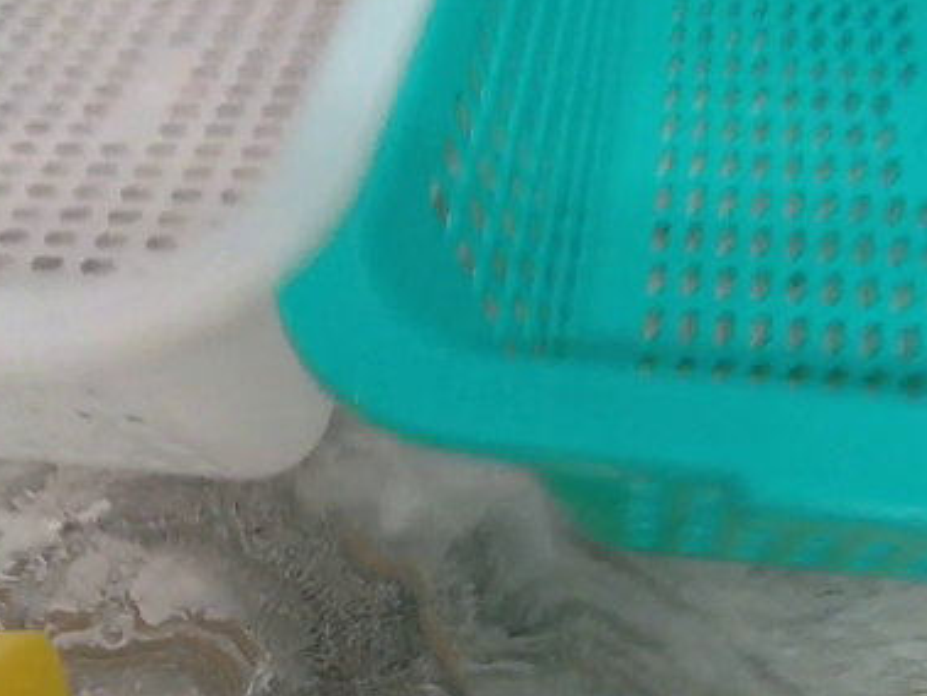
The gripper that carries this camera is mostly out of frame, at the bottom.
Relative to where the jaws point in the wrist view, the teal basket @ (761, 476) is 0.5 inches up.
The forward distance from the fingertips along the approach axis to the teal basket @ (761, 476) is 0.7 inches.
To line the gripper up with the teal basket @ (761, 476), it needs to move 0.9 inches right.
